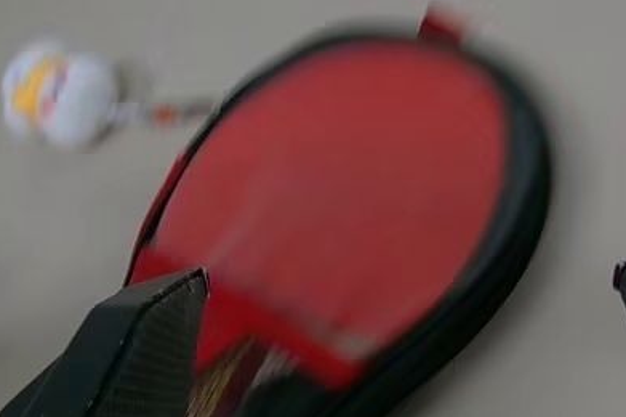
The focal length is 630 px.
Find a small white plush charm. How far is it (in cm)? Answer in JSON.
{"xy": [64, 101], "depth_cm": 34.9}
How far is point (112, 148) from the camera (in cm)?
35.8
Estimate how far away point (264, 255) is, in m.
0.270
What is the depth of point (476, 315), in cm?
23.2
